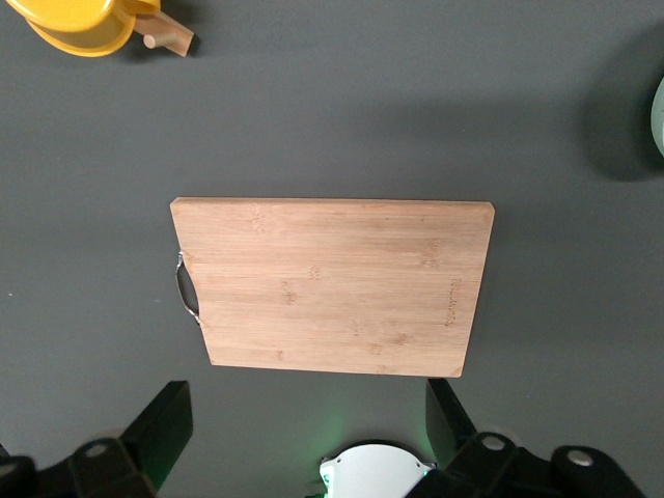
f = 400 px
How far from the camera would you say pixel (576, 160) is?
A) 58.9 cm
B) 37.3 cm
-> B)
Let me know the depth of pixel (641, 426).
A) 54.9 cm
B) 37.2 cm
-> A)
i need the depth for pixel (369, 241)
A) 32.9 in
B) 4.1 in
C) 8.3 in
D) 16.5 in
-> D)
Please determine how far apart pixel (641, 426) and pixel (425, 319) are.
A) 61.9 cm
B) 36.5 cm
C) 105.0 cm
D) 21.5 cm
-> B)
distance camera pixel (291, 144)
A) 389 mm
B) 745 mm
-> A)
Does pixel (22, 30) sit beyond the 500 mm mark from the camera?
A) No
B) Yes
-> A)
